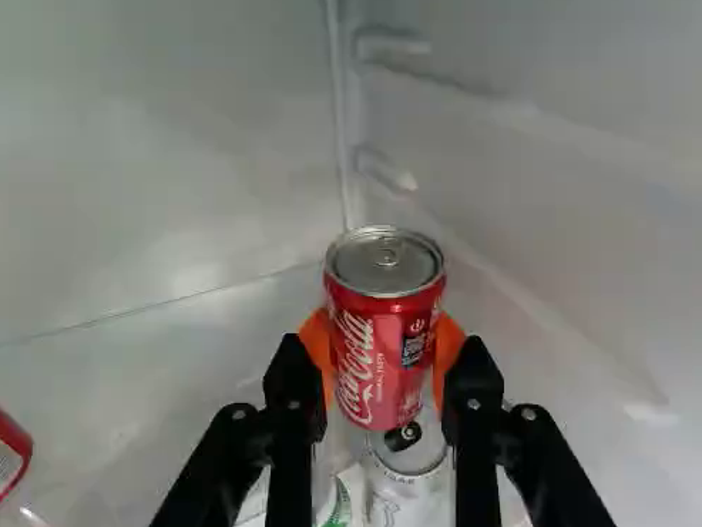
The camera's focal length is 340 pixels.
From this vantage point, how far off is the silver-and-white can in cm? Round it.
21 cm
